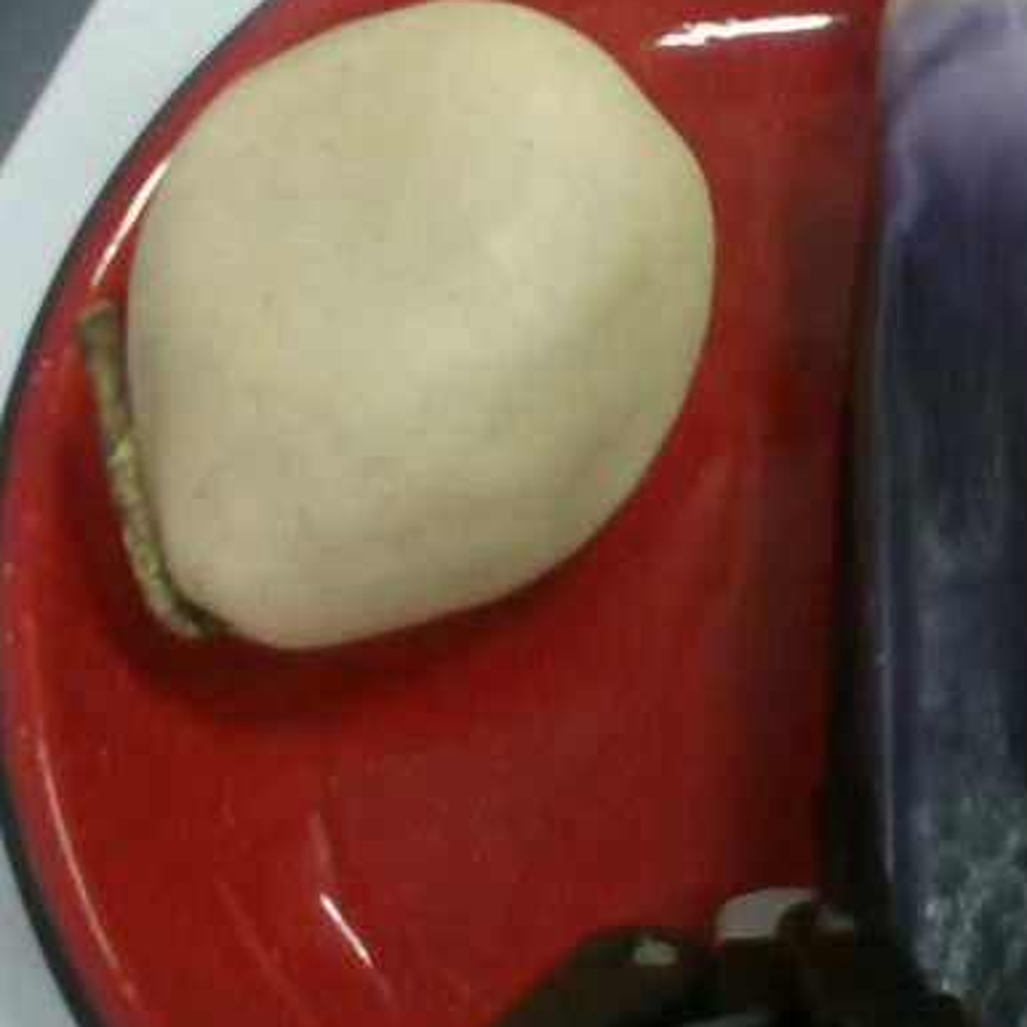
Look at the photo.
depth from camera for the potato at [406, 348]
Answer in cm.
Answer:
19.1 cm.
What's the grasp width for the potato at [406, 348] (cm)?
Answer:
Just about 8.3 cm.
